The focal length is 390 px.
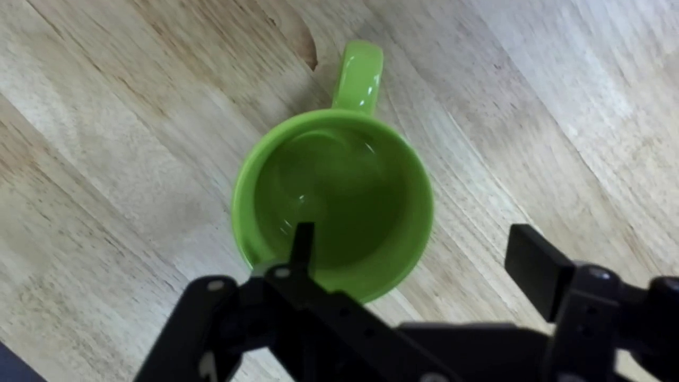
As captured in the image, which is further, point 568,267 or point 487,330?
point 568,267

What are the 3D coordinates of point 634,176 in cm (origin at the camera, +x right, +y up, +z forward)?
(20.1, 1.2, 26.8)

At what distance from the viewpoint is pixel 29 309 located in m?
0.261

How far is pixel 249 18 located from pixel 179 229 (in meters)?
0.142

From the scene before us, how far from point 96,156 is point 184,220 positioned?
0.067m

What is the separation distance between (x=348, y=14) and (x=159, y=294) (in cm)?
22.1

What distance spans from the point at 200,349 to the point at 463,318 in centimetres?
23.2

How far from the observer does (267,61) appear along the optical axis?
0.794 ft

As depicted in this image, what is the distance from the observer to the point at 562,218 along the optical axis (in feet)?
0.884

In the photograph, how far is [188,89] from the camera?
24.2 centimetres

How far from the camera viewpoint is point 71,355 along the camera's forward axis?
268 mm

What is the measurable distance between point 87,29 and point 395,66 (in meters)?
0.187

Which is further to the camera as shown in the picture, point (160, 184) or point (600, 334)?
point (160, 184)

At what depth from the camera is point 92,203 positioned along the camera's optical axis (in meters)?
0.251

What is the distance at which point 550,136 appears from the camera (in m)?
0.260

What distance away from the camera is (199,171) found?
251mm

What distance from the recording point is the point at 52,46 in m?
0.234

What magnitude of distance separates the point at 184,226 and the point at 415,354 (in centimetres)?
21.7

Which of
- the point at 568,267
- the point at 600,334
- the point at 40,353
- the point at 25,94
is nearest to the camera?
the point at 600,334

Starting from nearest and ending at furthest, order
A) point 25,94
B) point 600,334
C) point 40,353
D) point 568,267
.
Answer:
point 600,334 < point 568,267 < point 25,94 < point 40,353

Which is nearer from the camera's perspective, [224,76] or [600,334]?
[600,334]

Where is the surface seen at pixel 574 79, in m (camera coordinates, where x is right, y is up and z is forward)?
(0.152, 0.075, 0.255)

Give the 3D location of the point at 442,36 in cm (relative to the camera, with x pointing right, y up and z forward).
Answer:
(6.4, 9.9, 24.5)
